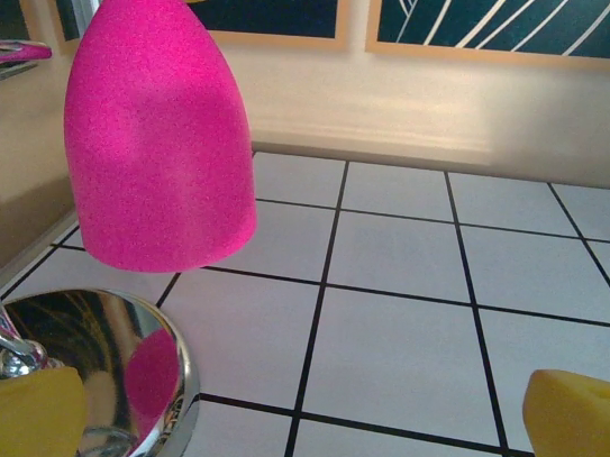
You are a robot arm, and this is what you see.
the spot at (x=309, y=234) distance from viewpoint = 35.5 centimeters
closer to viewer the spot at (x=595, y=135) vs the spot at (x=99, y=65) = the spot at (x=99, y=65)
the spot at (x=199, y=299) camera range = 28.8 centimeters
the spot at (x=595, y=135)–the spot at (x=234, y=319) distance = 40.2 centimeters
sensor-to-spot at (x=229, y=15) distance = 44.5 centimeters
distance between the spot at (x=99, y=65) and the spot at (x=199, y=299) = 16.7 centimeters
